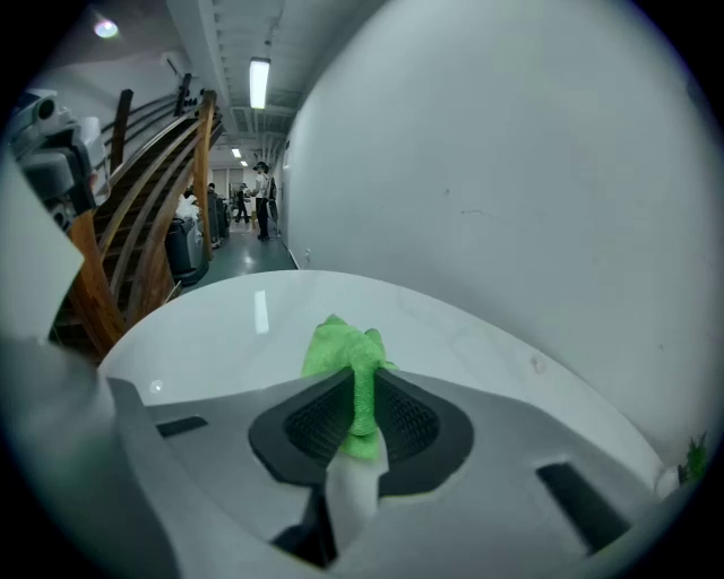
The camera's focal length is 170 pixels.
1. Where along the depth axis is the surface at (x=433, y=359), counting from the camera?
7.5 in
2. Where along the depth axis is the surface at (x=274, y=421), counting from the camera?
1.8 in
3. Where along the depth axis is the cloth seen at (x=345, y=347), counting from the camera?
4.7 in
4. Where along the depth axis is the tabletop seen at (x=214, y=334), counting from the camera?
6.6 in
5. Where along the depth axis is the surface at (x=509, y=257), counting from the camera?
10.0 in
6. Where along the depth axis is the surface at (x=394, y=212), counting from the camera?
19.8 in
